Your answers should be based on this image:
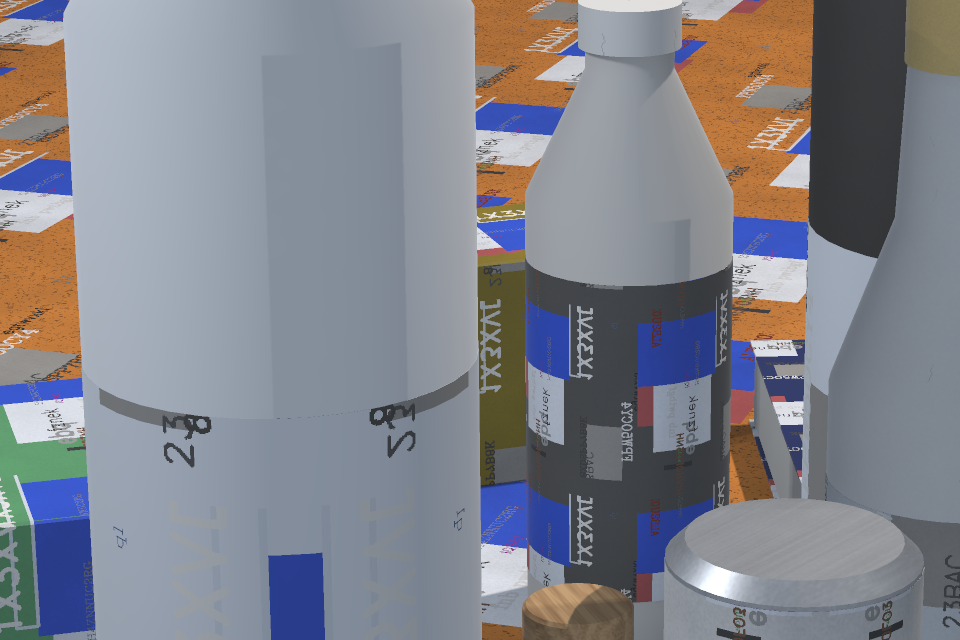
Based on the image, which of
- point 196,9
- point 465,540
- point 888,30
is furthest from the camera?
point 888,30

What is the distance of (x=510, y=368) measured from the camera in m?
1.00

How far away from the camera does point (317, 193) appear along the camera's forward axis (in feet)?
2.00

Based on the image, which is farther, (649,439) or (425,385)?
(649,439)

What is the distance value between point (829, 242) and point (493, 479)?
29.4cm

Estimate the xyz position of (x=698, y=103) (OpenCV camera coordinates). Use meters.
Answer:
(0.112, -0.111, 1.533)

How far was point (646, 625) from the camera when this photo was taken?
88.4cm

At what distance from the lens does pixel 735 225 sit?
4.320 ft

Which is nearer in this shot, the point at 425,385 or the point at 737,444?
the point at 425,385

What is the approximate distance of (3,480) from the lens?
0.82m

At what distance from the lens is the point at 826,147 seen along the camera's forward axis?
738 mm

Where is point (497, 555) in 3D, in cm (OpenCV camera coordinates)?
(0.6, 7.5, 95.7)

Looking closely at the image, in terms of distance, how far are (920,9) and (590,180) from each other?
0.21 m

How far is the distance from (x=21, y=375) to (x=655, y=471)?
13.64 inches

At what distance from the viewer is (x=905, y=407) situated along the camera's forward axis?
668 mm

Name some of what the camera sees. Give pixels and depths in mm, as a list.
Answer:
- bottle (626,317): 855 mm

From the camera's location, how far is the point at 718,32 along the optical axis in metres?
1.69

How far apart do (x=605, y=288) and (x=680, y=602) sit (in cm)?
25.7
